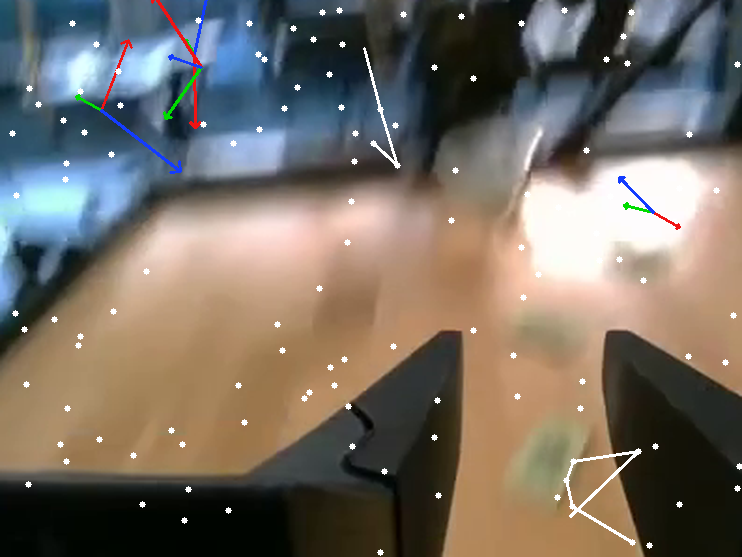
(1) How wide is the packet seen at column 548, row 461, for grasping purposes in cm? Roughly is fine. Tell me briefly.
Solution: Maybe 3 centimetres.
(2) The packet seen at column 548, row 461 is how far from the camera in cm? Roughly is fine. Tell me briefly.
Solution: I'd estimate 33 centimetres.
